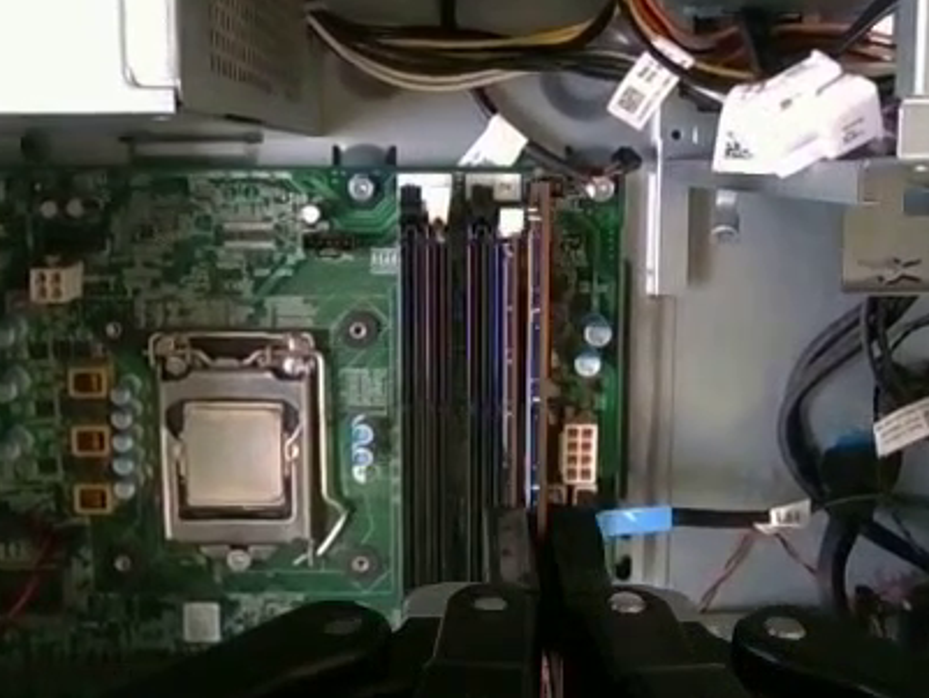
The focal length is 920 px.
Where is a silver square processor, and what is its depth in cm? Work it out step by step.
Location: (230, 462)
Edge pixels: (233, 402), (233, 509)
Size in the image = 509 - 402 = 107 px
Actual size ≈ 3.4 cm
Distance = focal length · actual size / size in the image = 920 · 3.4 / 107 = 29.2 cm
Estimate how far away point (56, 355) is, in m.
0.280
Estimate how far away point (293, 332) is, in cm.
28.1
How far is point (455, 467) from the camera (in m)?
0.281
